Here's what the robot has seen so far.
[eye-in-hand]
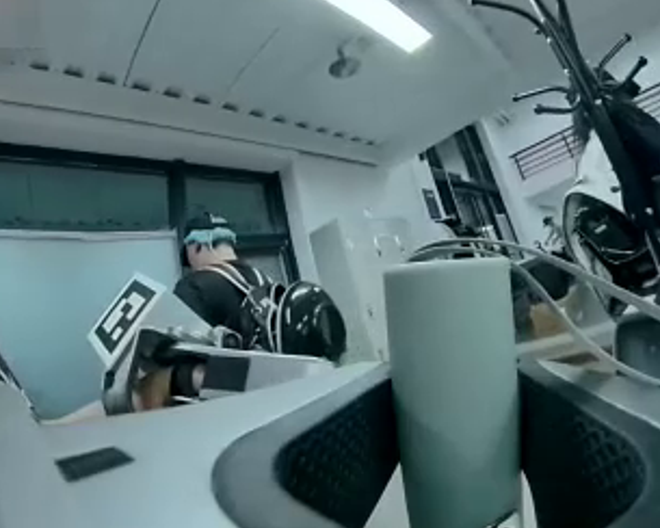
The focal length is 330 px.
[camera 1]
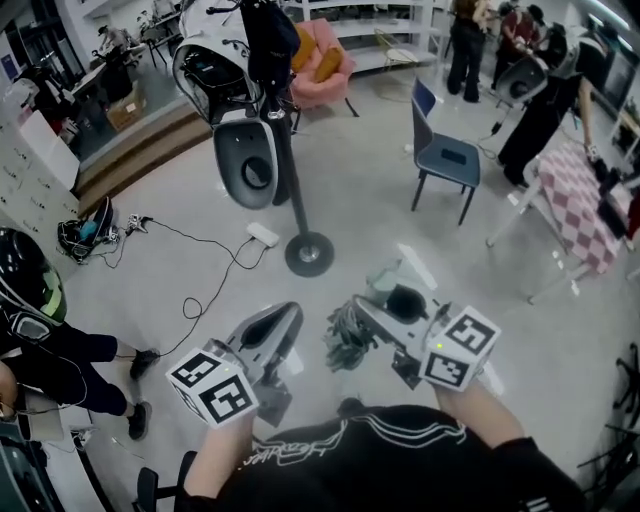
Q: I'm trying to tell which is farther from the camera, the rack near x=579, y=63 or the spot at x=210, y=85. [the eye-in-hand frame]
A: the spot at x=210, y=85
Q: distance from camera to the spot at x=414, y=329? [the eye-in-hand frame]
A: about 0.08 m
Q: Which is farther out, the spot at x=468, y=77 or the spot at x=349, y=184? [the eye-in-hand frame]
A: the spot at x=349, y=184
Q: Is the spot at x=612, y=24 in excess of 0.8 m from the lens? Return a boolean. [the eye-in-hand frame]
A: true
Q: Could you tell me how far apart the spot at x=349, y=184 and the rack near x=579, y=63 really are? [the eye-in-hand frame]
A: about 3.13 m
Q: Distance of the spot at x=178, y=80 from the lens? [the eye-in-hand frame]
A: about 2.25 m
